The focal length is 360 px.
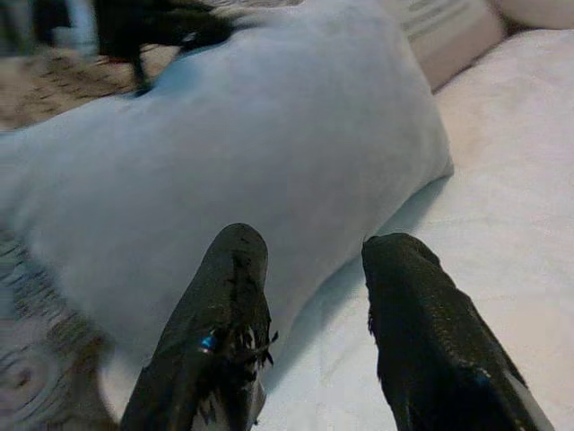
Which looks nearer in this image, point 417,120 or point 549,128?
point 417,120

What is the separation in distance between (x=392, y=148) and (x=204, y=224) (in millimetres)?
198

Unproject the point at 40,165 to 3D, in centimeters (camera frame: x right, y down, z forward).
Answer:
(-15.3, -2.9, 22.4)

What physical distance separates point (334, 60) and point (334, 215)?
13.1 centimetres

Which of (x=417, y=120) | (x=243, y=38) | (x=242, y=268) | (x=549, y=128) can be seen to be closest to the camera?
(x=242, y=268)

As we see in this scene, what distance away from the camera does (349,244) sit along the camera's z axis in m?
0.320

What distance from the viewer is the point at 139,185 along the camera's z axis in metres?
0.227

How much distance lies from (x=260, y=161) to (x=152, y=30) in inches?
4.92

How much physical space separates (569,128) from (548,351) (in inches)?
14.24

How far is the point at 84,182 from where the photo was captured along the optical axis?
223 mm

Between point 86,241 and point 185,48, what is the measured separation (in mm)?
161

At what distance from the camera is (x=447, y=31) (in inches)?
24.19

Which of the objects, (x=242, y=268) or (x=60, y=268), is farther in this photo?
(x=60, y=268)

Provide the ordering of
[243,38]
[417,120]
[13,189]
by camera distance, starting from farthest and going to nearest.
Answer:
1. [417,120]
2. [243,38]
3. [13,189]

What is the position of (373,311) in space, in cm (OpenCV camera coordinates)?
(1.9, 2.2, 8.1)

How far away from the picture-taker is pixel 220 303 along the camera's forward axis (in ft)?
0.211

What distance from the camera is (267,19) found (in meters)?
0.295

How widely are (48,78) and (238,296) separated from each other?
12.90 inches

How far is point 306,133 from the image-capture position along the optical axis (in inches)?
11.01

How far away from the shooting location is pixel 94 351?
341mm

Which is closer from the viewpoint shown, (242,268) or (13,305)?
(242,268)

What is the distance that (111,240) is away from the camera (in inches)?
8.83

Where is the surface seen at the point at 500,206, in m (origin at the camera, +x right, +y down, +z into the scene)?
(0.227, -0.006, 0.381)
